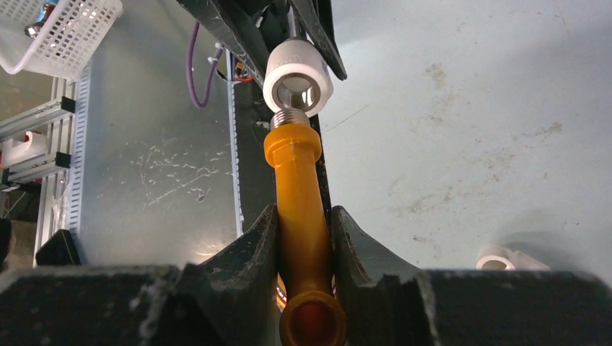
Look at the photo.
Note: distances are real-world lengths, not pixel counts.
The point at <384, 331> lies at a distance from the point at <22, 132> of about 91.3 centimetres.
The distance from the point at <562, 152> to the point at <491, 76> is 11.7 centimetres.
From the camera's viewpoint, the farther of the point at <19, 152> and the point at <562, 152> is the point at <19, 152>.
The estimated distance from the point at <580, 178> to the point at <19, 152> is 98.4 centimetres.
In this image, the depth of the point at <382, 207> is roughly 38.6 centimetres.
